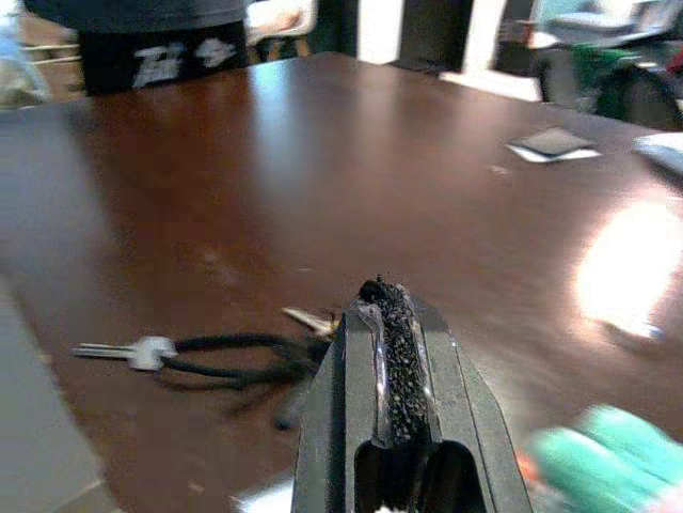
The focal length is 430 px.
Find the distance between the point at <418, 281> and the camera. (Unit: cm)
approx. 27.1 centimetres
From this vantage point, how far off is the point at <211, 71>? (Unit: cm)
approx. 74.0 centimetres
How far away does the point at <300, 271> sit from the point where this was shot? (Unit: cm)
approx. 27.4 centimetres
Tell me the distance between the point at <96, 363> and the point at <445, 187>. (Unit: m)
approx. 0.291 metres
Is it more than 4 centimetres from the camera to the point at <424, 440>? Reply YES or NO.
YES
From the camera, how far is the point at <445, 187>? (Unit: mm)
approx. 377 millimetres
